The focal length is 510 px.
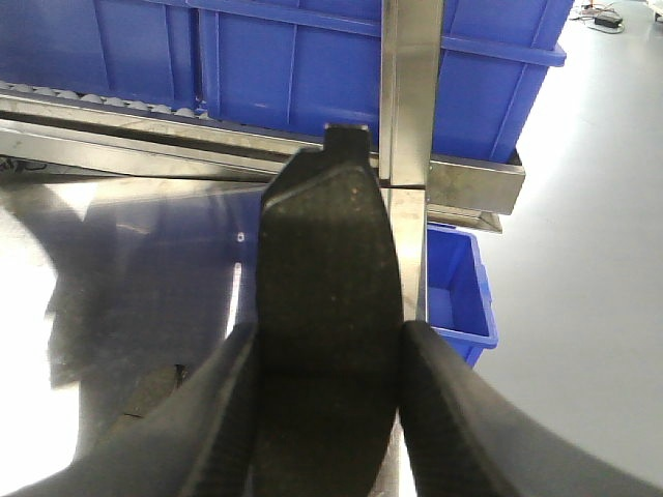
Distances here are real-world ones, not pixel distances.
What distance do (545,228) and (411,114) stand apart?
5.356 ft

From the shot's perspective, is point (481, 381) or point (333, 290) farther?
point (333, 290)

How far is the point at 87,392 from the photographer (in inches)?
16.58

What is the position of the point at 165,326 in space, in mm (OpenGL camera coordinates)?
(-154, -89, -478)

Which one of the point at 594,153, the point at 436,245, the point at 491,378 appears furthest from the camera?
the point at 594,153

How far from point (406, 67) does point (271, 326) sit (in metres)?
0.524

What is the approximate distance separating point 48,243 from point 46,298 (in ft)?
0.327

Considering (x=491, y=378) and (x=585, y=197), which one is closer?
(x=491, y=378)

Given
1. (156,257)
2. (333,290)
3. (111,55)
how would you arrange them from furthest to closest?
(111,55) > (156,257) > (333,290)

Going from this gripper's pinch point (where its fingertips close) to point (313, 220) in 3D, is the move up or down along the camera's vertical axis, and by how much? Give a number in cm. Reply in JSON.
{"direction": "up", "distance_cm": 3.2}

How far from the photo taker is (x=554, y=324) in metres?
1.601

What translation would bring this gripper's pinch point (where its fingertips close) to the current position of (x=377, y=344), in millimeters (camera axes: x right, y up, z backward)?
(11, 4, 5)

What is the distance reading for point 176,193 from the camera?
26.36 inches

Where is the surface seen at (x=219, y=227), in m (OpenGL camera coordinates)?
(-0.132, 0.005, -0.606)

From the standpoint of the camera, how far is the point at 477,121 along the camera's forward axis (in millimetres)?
720

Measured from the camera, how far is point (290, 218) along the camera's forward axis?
0.109m

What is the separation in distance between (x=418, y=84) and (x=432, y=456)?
1.799ft

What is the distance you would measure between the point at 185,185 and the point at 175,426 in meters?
0.637

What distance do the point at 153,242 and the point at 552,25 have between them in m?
0.551

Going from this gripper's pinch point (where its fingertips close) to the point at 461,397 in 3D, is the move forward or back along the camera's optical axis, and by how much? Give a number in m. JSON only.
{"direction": "back", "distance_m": 0.036}

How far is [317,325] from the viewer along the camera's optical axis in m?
0.114

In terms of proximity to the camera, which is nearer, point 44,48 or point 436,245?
point 44,48

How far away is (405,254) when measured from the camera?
1.826 feet

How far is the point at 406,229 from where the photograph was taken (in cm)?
59.3

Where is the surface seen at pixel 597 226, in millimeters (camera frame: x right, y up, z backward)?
(1086, 20, -2095)

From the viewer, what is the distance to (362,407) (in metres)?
0.119

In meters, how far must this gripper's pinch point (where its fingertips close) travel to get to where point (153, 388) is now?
0.331
